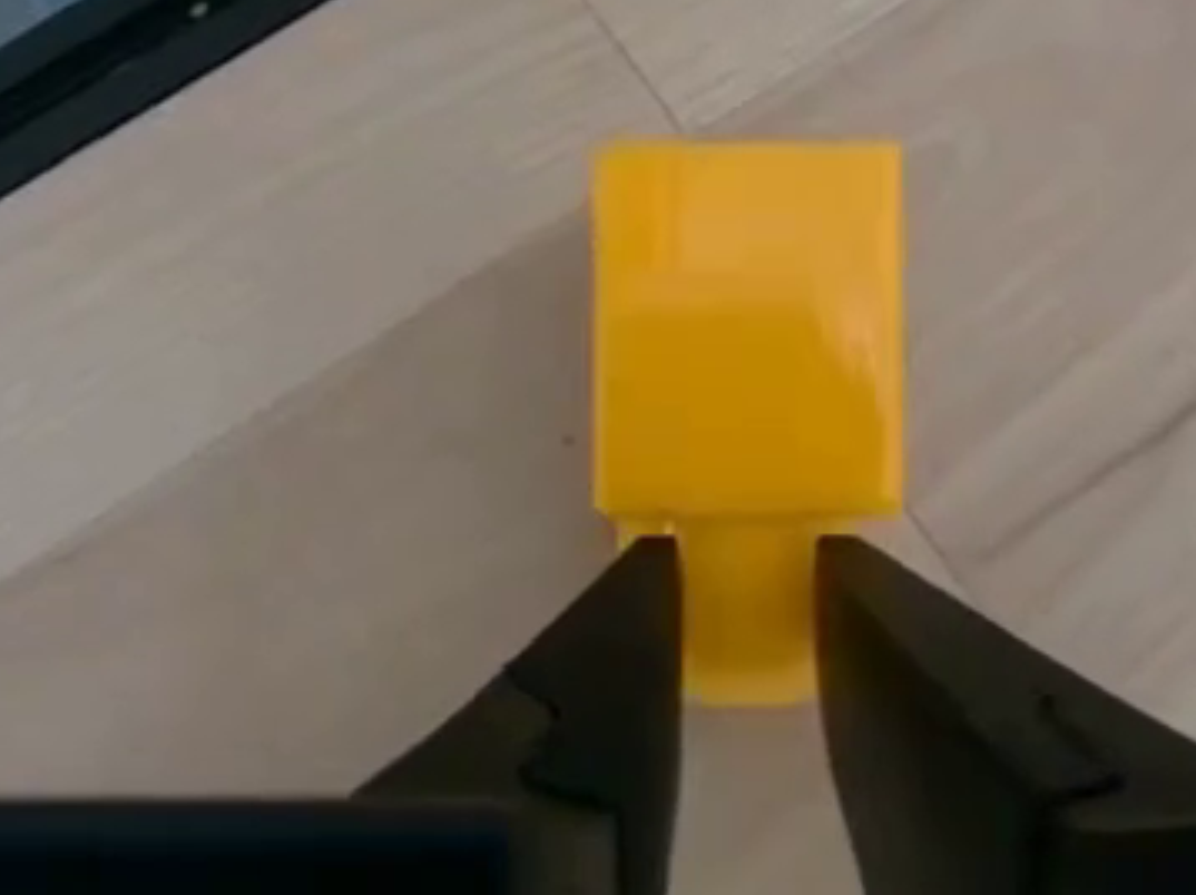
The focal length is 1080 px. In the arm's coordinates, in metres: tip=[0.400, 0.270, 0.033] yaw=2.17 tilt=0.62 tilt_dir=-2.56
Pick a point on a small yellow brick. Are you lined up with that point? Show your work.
Small yellow brick: at (743, 335)
Spot straight below the gripper: (744, 578)
Offset right in the picture ≈ -0.002 m
Offset up in the picture ≈ 0.021 m
Picture right, in the arm's axes = (cos(yaw), sin(yaw)) = (cos(2.17), sin(2.17)) = (-0.564, 0.826)
Picture up, in the arm's axes = (-sin(yaw), cos(yaw)) = (-0.826, -0.564)
Move = offset right × picture right + offset up × picture up = -0.002 × (-0.564, 0.826) + 0.021 × (-0.826, -0.564) = (-0.016, -0.013) m
Target = tip + move = (0.400, 0.270) + (-0.016, -0.013) = (0.384, 0.257) m
Length of the move = √((-0.016)² + (-0.013)²) = 0.021 m
Lined up (within 0.02 m)? 0.021 ≥ 0.02, so no
